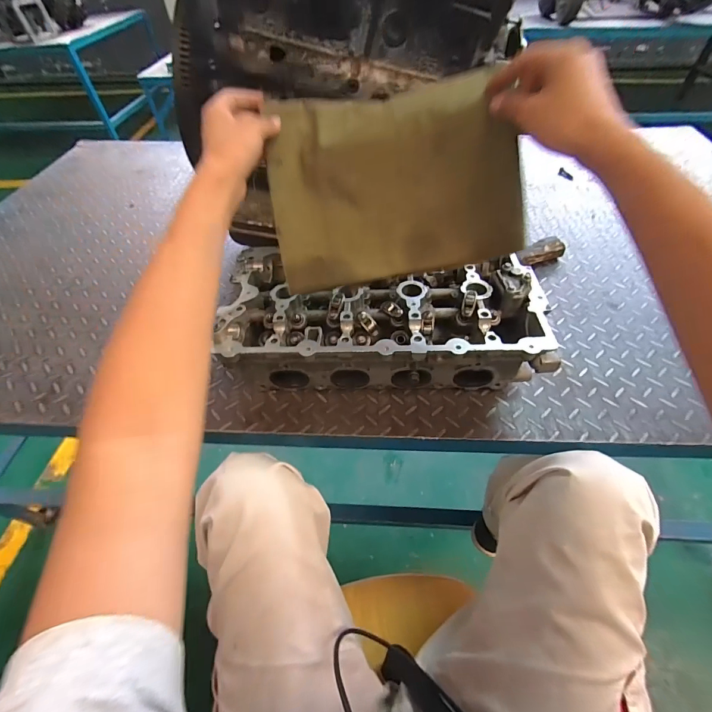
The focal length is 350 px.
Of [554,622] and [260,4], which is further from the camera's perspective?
[260,4]

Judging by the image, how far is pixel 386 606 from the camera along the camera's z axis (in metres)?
0.585

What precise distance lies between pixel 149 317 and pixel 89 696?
0.652 feet

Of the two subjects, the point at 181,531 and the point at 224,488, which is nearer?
the point at 181,531

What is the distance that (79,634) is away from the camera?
5.82 inches

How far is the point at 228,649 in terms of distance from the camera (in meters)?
0.355

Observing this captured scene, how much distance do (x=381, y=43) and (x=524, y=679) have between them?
0.888 metres

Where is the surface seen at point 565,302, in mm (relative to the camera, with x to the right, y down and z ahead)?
(397, -101, 673)

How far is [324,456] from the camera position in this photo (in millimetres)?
1179

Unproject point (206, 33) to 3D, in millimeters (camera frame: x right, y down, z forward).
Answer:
(-246, -532, 585)

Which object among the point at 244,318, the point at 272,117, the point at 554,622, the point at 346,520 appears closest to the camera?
the point at 554,622

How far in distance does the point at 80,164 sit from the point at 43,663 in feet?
4.642

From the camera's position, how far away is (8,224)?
90.5 centimetres

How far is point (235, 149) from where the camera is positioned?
1.117ft

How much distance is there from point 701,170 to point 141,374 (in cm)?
139.0

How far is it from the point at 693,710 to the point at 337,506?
867mm

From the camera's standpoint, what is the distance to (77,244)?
850 millimetres

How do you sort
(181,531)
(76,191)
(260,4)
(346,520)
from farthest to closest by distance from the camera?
(76,191)
(346,520)
(260,4)
(181,531)

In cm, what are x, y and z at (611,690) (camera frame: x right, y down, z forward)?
(24.0, 31.4, 33.3)

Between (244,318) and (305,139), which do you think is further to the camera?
(244,318)

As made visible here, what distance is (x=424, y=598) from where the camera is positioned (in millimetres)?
582

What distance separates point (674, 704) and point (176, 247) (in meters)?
1.306

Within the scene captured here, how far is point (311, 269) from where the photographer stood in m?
0.419
